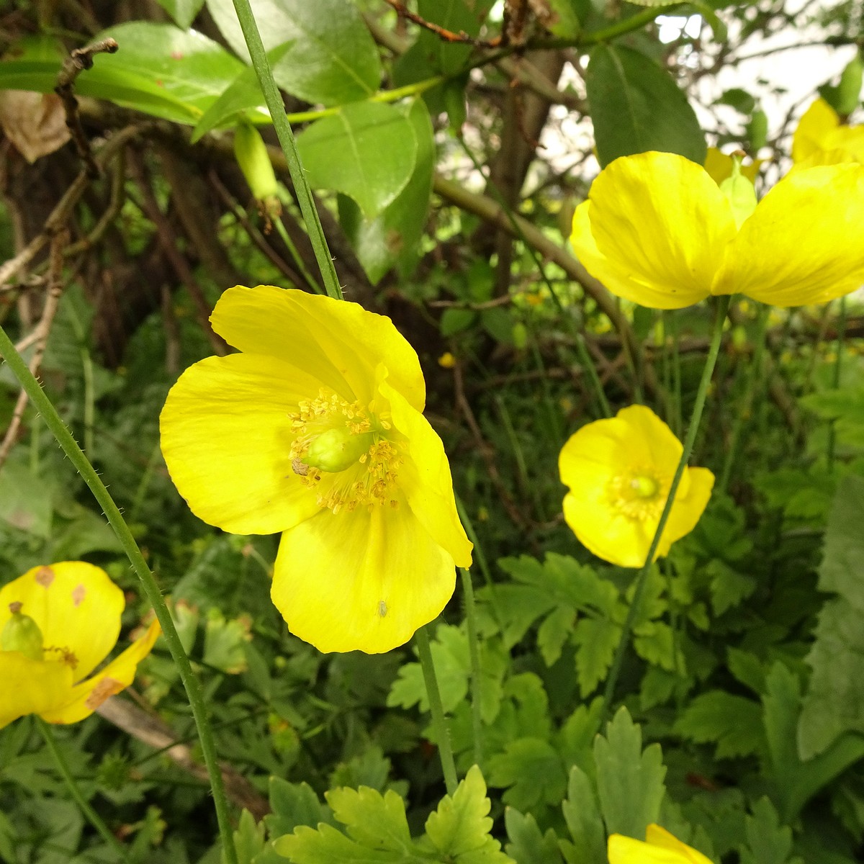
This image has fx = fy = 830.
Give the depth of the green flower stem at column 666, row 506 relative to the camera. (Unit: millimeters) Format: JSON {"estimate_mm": 183}
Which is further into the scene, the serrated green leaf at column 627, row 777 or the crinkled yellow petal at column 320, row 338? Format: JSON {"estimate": "serrated green leaf"}
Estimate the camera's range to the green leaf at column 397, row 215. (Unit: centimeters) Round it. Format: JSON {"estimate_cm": 21}
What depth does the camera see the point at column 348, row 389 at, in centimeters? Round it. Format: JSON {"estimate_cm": 18}
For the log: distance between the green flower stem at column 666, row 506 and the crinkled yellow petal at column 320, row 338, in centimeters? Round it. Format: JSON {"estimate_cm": 8}
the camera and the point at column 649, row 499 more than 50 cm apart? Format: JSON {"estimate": false}
